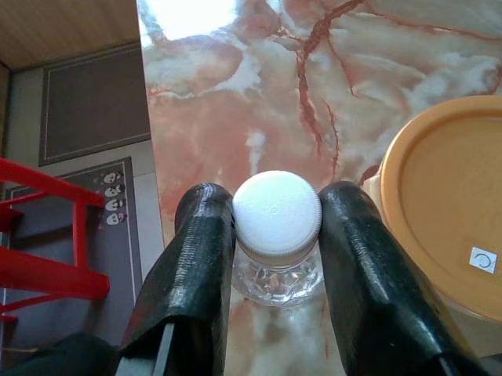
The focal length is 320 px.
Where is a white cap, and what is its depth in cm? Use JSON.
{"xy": [278, 215], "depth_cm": 9.3}
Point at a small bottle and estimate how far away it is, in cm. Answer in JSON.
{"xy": [278, 266], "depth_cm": 9.5}
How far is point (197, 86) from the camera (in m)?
0.287
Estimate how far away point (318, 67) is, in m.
0.278
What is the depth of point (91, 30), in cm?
118.9
